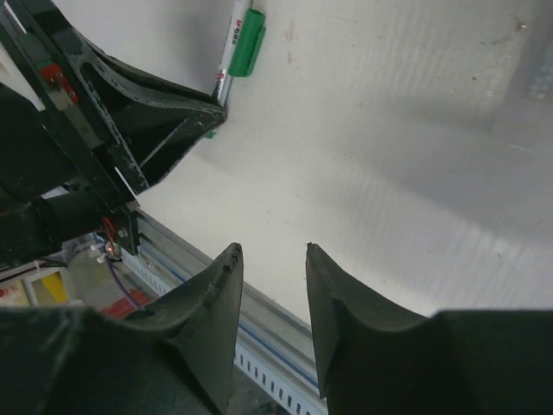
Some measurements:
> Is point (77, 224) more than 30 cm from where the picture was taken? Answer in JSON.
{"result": true}
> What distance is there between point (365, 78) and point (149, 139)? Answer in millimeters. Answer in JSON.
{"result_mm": 133}
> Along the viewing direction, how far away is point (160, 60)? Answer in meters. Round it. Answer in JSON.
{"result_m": 0.29}
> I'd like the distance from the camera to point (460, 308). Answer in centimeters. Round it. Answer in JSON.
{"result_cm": 19}
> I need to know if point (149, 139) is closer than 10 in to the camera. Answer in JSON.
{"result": true}
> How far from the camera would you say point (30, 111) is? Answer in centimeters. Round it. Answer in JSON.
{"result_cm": 16}
